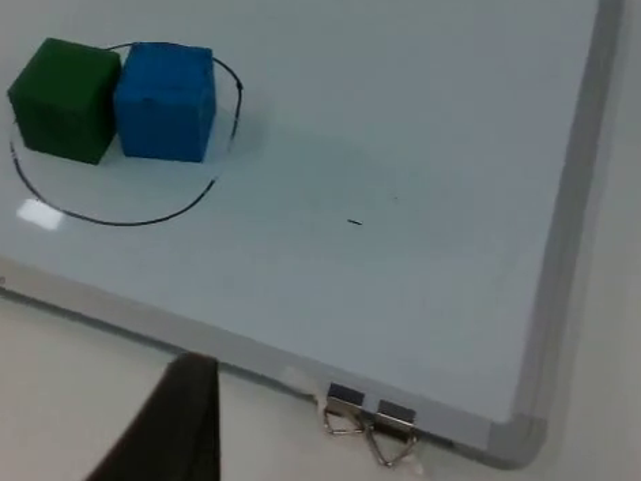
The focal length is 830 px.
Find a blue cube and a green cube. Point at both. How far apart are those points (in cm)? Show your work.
Blue cube: pixel (166, 90), depth ≈ 47.1 cm
Green cube: pixel (60, 97), depth ≈ 47.4 cm
Offset across the image ≈ 6.1 cm
Depth offset = 47.4 - 47.1 = 0.3 cm
Total distance = √(offset across the image² + depth offset²) = √(6.1² + 0.3²) = 6.1 cm
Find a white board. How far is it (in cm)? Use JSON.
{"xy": [411, 78], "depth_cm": 55.1}
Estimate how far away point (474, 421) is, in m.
0.393
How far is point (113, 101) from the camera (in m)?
0.499
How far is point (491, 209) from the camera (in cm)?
47.8
